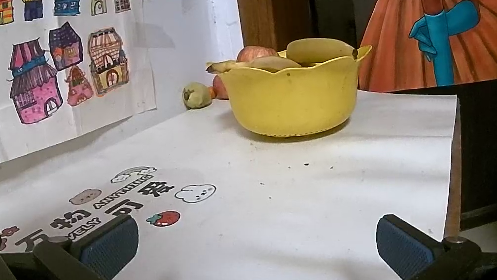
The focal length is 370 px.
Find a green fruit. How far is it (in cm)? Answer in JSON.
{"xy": [196, 95], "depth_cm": 71.2}
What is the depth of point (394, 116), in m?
0.516
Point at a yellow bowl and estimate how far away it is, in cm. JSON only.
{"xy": [295, 105], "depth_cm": 42.9}
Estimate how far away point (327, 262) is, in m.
0.234
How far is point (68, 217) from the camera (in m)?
0.335
